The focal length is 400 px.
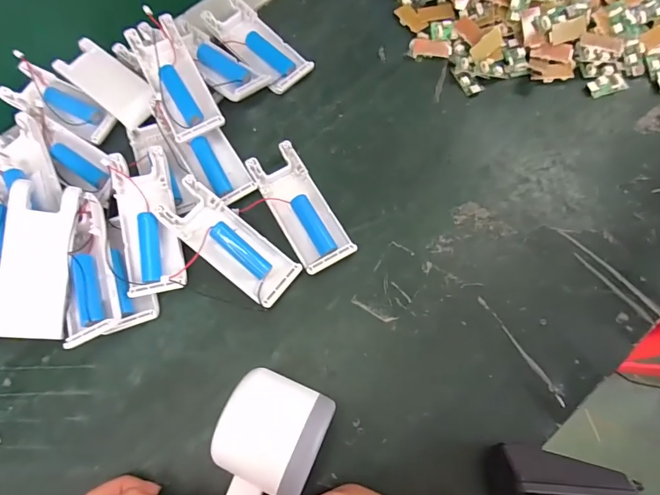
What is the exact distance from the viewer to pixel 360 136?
0.335 m

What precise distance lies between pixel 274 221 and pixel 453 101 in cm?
17.8

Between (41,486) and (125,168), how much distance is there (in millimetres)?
221

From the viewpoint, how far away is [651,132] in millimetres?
326

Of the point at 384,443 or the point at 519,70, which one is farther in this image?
the point at 519,70

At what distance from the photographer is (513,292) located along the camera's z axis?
0.941ft

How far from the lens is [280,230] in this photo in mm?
303

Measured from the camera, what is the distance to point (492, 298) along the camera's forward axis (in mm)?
286

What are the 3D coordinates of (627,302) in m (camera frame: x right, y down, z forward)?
(0.201, 0.038, 0.283)

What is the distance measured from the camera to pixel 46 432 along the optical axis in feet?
0.833

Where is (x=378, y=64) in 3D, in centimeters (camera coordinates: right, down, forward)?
(4.1, -15.7, 35.9)

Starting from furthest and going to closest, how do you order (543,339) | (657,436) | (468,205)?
(657,436), (468,205), (543,339)

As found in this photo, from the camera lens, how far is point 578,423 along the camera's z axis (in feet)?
3.020

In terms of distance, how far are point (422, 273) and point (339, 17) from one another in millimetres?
246

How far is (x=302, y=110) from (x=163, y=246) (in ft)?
0.525

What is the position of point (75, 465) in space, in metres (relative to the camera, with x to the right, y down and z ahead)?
(-0.164, 0.141, 0.248)

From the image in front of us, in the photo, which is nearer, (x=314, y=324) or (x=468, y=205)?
(x=314, y=324)

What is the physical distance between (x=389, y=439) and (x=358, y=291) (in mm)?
99

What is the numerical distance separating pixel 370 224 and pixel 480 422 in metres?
0.153

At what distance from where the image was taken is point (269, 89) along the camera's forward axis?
347 millimetres

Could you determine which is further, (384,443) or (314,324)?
(314,324)

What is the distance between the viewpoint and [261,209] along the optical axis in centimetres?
31.1

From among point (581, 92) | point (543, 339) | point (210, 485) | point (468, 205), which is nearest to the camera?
point (210, 485)
